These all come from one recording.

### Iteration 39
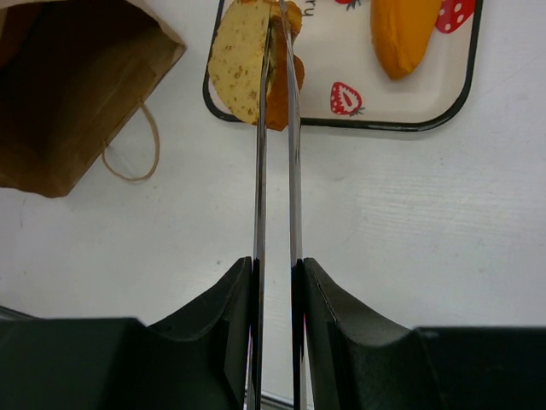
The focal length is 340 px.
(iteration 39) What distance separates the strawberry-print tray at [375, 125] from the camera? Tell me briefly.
Depth: 0.306 m.

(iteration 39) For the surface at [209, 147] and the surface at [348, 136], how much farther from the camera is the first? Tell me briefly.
Just about 0.051 m.


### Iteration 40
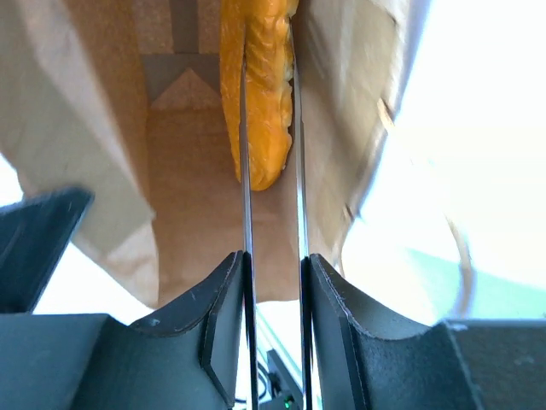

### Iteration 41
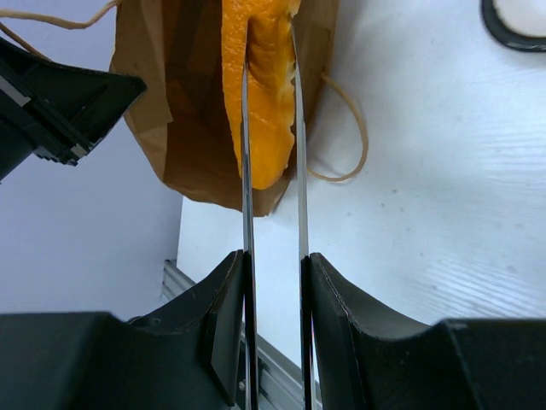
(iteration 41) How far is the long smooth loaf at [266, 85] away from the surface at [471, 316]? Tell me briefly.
Around 0.184 m, point to point.

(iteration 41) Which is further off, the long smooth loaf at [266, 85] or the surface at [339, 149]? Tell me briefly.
The surface at [339, 149] is the more distant one.

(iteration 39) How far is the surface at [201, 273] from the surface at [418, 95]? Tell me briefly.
I get 0.280 m.

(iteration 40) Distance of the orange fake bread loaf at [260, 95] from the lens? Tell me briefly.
Roughly 0.176 m from the viewpoint.

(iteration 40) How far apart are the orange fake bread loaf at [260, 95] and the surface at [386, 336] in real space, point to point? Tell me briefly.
Roughly 0.141 m in a straight line.

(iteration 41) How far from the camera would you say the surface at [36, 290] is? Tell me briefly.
Looks like 0.582 m.

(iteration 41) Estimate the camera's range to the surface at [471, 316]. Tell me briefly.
The depth is 0.207 m.

